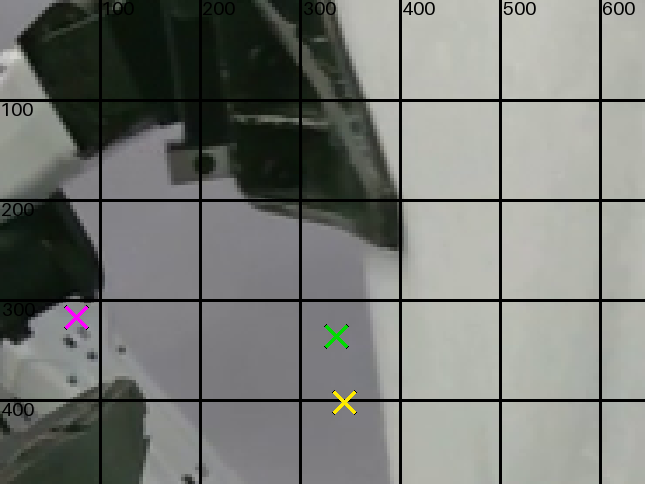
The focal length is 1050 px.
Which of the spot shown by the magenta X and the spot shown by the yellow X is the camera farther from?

spot shown by the yellow X

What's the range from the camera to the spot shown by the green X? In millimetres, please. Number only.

886

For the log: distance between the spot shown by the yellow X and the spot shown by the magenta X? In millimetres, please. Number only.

349

